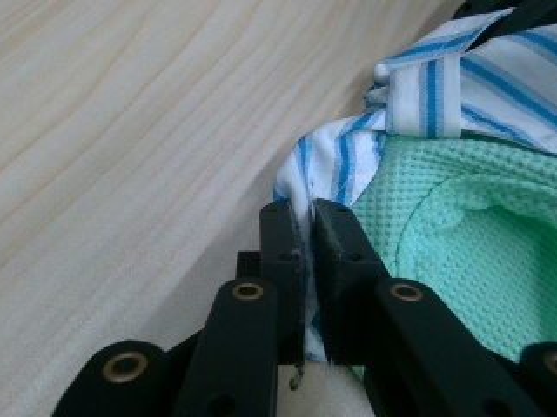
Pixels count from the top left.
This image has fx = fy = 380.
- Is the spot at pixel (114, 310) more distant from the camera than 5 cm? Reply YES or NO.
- YES
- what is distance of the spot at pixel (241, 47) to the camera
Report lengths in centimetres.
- approximately 14.8 cm
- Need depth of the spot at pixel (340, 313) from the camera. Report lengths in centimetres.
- approximately 7.6 cm
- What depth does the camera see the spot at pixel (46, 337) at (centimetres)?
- approximately 10.1 cm
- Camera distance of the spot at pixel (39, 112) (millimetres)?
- approximately 127 mm
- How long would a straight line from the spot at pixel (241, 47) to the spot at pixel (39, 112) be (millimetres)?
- approximately 77 mm
